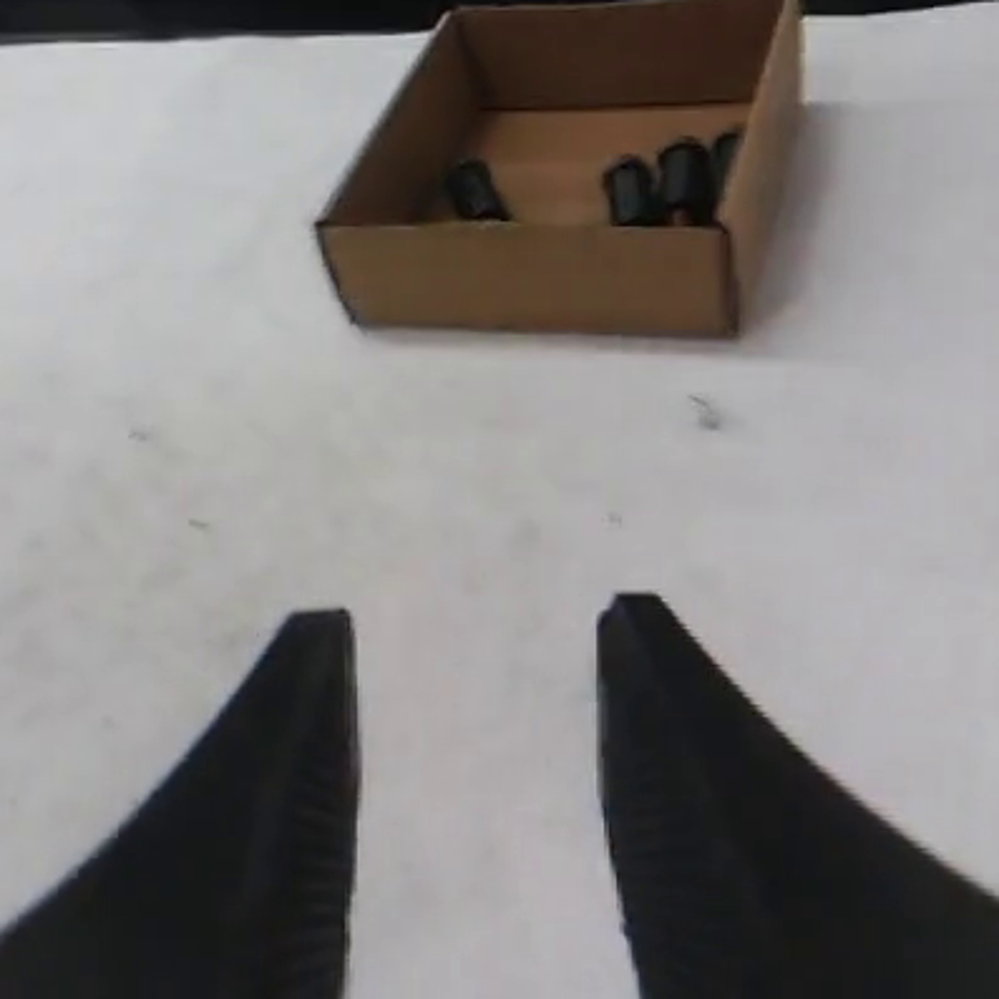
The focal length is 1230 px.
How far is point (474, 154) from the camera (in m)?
0.546
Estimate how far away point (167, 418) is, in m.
0.463
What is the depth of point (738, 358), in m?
0.414
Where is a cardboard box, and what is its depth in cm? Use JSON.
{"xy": [547, 91], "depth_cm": 56.0}
